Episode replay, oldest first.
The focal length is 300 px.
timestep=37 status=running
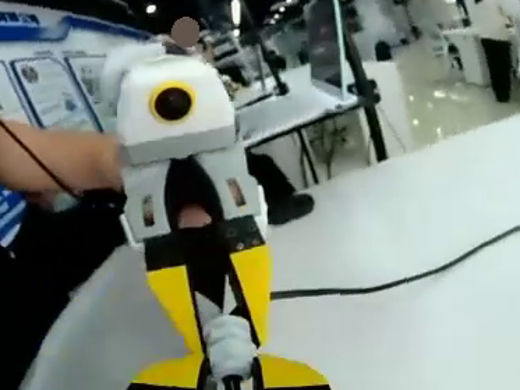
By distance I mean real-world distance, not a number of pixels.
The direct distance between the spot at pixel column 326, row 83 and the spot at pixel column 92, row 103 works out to 190.1 cm.
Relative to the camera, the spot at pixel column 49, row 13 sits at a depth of 150.2 cm.
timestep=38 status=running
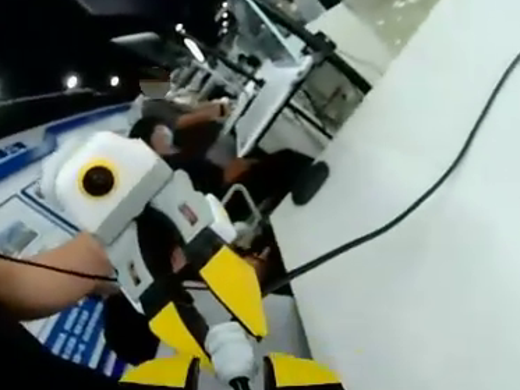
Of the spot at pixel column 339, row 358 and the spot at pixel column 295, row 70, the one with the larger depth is the spot at pixel column 295, row 70.
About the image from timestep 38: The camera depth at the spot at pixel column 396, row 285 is 28.1 cm.
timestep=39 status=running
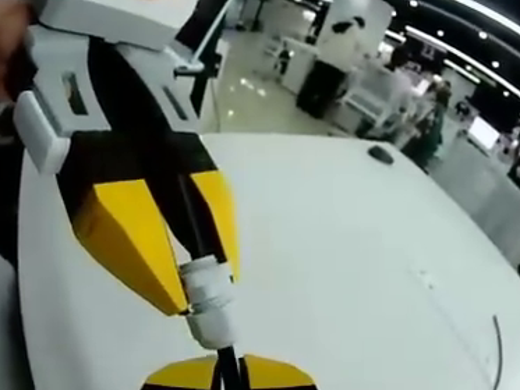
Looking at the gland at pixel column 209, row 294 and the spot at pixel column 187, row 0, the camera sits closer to the gland at pixel column 209, row 294.
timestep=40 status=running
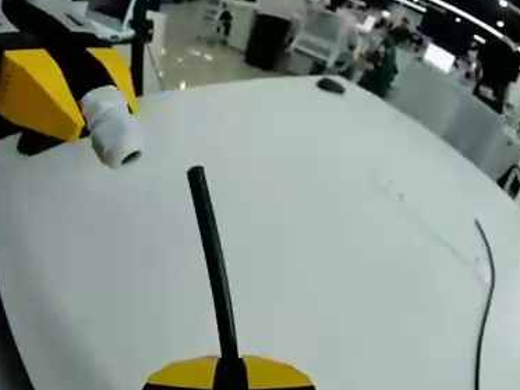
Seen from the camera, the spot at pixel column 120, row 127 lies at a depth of 9.5 cm.
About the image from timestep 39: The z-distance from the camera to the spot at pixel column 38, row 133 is 7.9 cm.
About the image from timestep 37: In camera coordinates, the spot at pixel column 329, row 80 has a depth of 63.2 cm.
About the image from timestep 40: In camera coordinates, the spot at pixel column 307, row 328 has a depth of 27.6 cm.
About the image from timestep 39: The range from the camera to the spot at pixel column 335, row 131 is 334.8 cm.
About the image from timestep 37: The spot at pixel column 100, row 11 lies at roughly 215.5 cm from the camera.
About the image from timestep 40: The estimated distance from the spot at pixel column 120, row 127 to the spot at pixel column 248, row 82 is 74.8 cm.
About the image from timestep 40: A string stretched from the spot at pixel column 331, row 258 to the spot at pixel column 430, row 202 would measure 32.8 cm.
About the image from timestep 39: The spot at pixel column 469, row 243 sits 71.1 cm from the camera.
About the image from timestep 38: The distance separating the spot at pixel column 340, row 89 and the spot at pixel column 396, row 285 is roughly 246.2 cm.
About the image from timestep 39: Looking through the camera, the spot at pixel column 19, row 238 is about 26.8 cm away.
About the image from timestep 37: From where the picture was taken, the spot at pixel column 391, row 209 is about 46.2 cm away.
